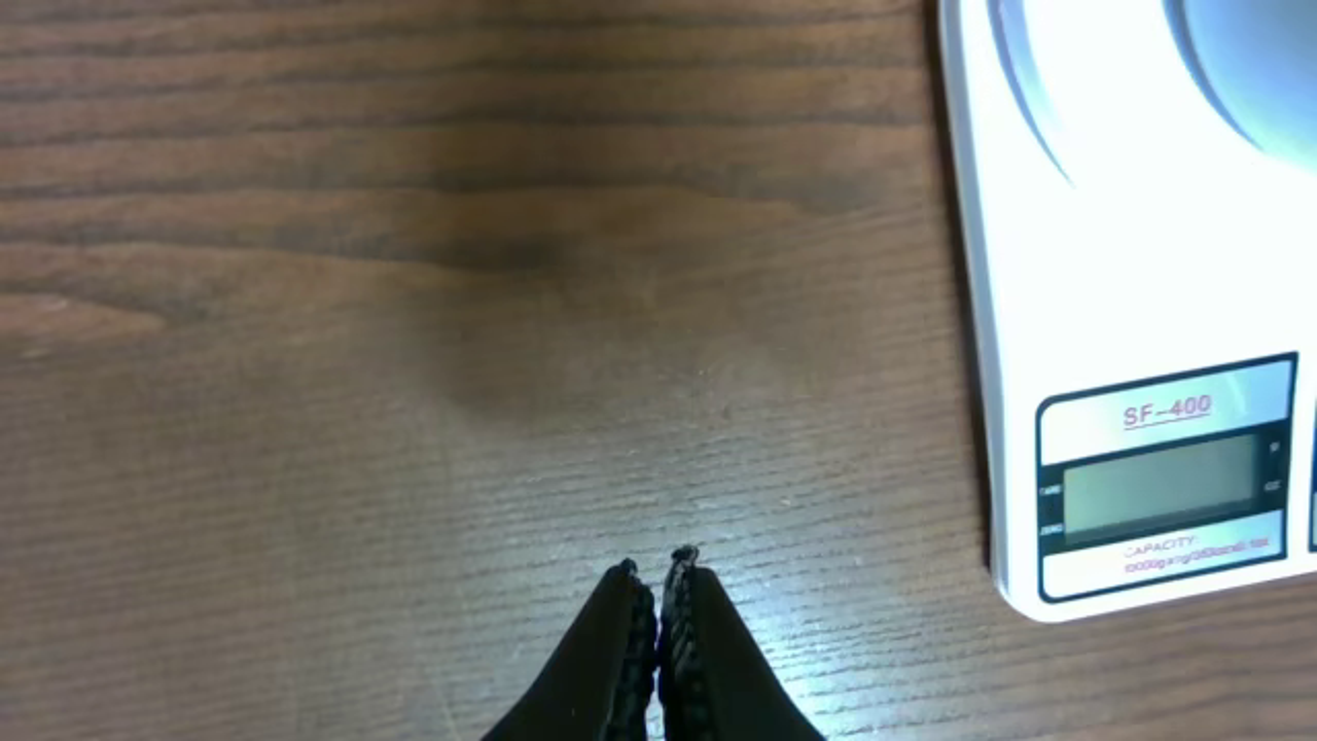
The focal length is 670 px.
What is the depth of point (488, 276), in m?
0.168
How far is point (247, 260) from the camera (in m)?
0.164
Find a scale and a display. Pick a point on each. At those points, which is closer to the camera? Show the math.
Scale: at (1132, 103), depth ≈ 13.8 cm
Display: at (1145, 486), depth ≈ 16.5 cm
Depths: 13.8 < 16.5
Answer: scale
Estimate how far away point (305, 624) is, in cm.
17.3
